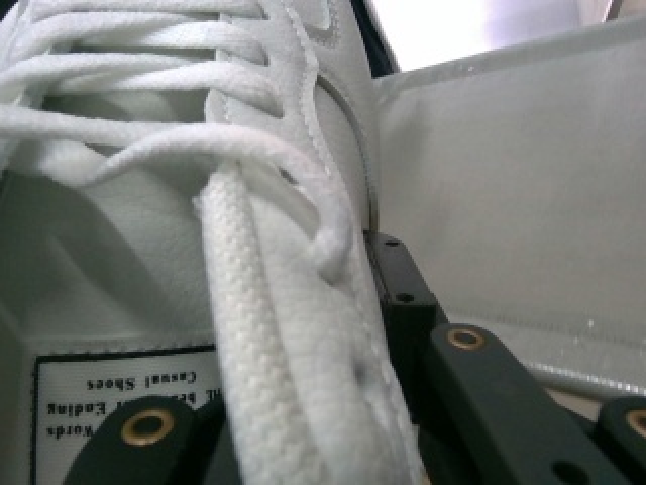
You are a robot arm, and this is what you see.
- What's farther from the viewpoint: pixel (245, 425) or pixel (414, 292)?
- Pixel (414, 292) is further away.
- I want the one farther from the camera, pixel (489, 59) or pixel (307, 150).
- The farther one is pixel (489, 59).
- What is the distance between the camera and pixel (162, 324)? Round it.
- Pixel (162, 324) sits about 10 cm away.
